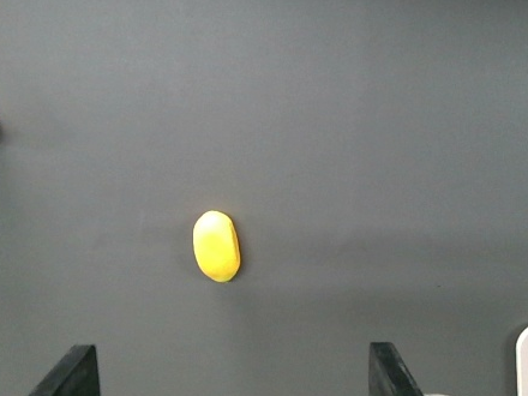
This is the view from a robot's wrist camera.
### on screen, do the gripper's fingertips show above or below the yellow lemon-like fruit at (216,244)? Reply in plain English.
The gripper's fingertips appear below the yellow lemon-like fruit at (216,244) in the frame.

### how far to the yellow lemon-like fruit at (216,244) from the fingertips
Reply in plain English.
Distance from the fingertips to the yellow lemon-like fruit at (216,244): 363mm.

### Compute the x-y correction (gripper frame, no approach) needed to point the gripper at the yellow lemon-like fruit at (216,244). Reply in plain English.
Move the gripper 39mm to the left and 62mm down.

